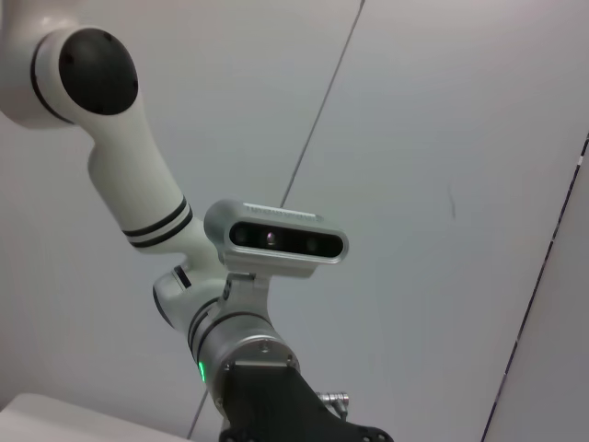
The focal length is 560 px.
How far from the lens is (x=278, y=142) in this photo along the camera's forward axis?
2.791 ft

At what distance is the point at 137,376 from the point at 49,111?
0.526 m

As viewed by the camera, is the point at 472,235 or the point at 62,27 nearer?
the point at 62,27

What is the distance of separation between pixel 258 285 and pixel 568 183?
69.4 centimetres

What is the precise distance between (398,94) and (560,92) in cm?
26.7

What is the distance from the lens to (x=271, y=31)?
0.841 metres

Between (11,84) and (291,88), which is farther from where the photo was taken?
(291,88)

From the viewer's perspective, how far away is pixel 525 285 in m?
0.914

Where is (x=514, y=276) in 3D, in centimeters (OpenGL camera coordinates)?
(34.8, -8.8, -91.2)

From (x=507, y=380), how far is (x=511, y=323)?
0.090 metres

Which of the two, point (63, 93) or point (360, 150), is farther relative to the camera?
point (360, 150)

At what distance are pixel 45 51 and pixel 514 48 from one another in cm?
73.4

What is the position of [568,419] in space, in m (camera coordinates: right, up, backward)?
(0.359, -0.265, -0.755)

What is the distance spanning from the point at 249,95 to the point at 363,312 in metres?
0.380

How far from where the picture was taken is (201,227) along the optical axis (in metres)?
0.505

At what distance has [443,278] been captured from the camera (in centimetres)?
89.6

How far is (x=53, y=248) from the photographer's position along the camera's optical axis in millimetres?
811

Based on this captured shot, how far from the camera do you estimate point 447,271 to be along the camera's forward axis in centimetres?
89.7

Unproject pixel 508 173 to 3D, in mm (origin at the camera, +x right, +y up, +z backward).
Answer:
(335, 79, -905)

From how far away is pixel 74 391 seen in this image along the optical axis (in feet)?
2.714

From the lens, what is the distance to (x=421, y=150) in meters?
0.883
